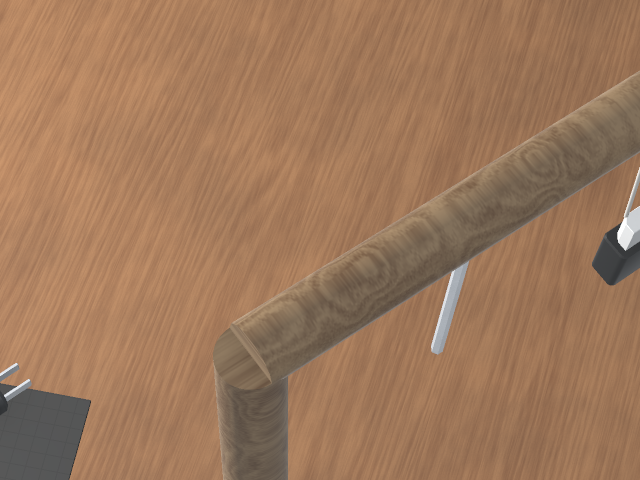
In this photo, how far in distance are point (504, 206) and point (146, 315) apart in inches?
19.86

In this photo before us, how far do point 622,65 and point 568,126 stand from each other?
56.8 centimetres

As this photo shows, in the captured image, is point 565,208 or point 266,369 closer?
point 266,369

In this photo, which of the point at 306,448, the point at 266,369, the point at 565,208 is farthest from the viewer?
the point at 565,208

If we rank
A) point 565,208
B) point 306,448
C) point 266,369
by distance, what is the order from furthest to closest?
point 565,208, point 306,448, point 266,369

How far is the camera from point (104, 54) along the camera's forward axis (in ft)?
3.79

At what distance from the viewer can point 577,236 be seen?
1.10m

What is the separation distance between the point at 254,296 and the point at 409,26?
21.8 centimetres

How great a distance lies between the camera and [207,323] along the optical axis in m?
1.06

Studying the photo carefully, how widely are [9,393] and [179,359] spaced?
9.9 centimetres

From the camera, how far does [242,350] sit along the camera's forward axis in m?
0.57

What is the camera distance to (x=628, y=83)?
0.62 meters

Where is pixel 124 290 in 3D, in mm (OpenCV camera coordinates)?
(-115, 30, 1074)

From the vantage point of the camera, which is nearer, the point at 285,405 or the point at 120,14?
the point at 285,405

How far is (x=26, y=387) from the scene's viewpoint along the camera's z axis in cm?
103.2

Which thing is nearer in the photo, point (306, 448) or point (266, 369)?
point (266, 369)

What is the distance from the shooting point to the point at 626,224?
69.6 cm

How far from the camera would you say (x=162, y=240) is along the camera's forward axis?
42.94 inches

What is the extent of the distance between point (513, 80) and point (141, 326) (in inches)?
11.28

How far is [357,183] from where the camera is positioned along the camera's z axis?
3.649ft

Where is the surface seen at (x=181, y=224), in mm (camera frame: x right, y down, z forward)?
(-83, -9, 1096)

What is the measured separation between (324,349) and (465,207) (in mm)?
66

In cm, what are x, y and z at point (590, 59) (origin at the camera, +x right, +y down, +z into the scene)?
(17.2, -11.5, 116.0)
